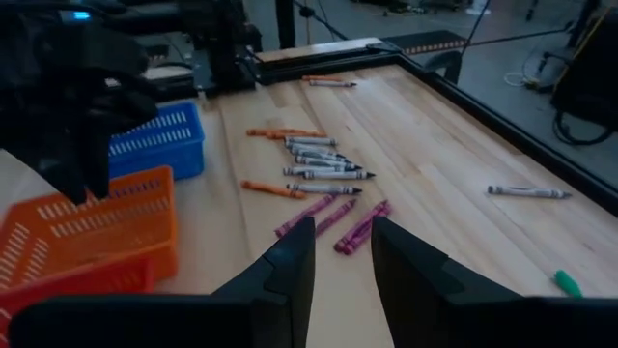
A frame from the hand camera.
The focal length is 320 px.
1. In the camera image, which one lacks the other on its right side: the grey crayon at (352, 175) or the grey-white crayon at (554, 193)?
The grey-white crayon.
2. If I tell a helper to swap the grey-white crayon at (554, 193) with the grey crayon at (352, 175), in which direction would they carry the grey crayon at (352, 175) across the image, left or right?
Right.
